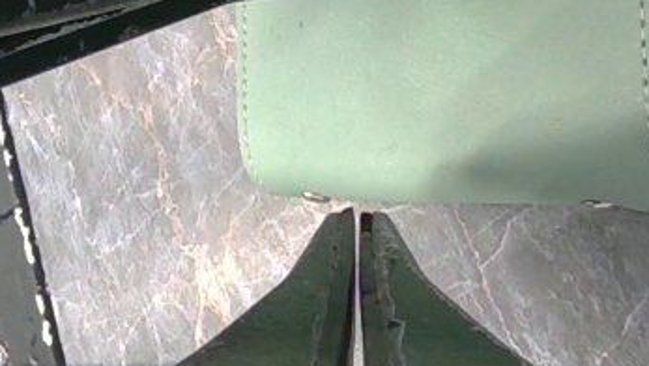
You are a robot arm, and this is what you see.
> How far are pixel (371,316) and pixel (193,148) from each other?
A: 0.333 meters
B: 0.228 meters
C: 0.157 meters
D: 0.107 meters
C
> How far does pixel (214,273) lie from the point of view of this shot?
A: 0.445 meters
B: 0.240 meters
B
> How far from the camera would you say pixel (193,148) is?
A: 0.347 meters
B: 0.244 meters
B
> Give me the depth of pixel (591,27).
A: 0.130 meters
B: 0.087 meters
A
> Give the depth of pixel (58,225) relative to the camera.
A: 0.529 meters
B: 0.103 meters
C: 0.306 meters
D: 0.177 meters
C
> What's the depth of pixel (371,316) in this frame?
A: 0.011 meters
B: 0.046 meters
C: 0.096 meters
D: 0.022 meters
C
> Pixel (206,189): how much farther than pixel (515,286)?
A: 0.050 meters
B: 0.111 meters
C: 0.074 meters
C
